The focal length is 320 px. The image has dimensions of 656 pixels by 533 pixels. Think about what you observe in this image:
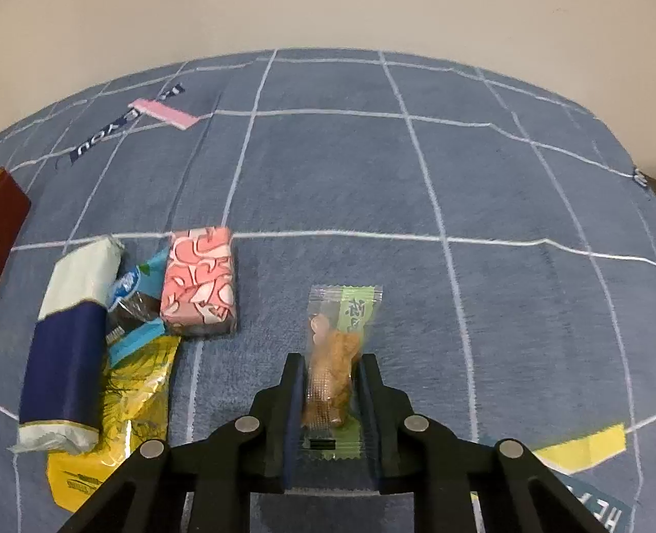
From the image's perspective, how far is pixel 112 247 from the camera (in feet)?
0.48

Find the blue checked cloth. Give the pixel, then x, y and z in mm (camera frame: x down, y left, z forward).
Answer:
(486,181), at (-62, -113, 200)

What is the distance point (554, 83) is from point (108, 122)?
1.881ft

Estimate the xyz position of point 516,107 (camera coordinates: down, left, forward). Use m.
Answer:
(-0.178, -0.206, 0.271)

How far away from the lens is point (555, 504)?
4.0 cm

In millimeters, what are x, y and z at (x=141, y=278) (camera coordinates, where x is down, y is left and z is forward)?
(4, 85, 126)

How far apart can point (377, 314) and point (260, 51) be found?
0.36 m

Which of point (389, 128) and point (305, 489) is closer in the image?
point (305, 489)

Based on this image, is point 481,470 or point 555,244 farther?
point 555,244

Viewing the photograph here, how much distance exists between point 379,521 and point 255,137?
0.25m

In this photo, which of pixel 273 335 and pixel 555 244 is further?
pixel 555 244

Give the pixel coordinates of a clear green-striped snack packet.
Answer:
(335, 371)

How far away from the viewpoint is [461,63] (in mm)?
322

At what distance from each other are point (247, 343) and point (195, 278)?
0.125 ft

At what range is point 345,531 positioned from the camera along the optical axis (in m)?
0.09

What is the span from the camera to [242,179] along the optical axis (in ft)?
0.64

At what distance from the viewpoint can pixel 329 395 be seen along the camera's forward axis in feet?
0.35

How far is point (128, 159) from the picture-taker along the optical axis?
21.3 centimetres

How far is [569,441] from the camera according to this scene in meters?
0.11
